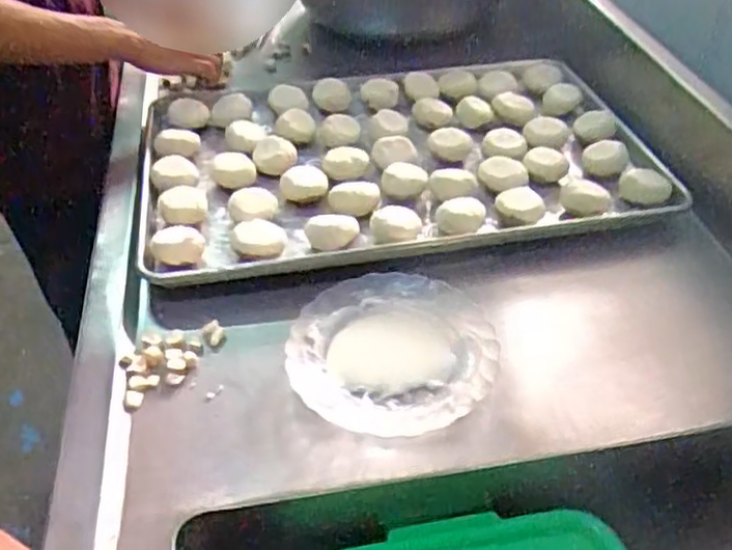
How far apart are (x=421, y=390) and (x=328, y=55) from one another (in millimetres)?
854

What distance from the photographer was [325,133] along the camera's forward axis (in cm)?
98.7

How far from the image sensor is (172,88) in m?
1.064

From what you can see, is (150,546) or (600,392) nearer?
(150,546)

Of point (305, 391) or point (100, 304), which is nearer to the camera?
point (305, 391)

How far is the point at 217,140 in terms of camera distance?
3.107ft

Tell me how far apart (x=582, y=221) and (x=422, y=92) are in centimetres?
35.8

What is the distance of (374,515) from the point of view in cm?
58.9

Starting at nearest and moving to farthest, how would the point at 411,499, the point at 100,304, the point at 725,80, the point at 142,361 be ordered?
the point at 411,499 < the point at 142,361 < the point at 100,304 < the point at 725,80

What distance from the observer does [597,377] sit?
2.082 ft

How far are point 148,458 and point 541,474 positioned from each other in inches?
12.77

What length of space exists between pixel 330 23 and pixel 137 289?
67.8cm

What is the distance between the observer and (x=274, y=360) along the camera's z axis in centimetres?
66.6

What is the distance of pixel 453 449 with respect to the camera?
60.4cm

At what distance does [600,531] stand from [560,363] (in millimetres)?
142

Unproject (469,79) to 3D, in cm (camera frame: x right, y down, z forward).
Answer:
(16.1, -30.5, 112.8)

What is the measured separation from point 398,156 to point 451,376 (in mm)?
377

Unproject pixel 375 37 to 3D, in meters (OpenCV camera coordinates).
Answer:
(0.018, -0.434, 1.326)

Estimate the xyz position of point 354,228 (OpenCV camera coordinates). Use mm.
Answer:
(-13, -50, 787)

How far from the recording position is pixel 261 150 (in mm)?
934

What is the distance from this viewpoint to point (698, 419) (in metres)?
0.623

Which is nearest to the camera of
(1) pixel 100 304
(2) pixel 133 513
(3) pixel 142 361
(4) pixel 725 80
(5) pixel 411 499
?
(2) pixel 133 513

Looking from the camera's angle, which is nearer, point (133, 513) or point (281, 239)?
point (133, 513)
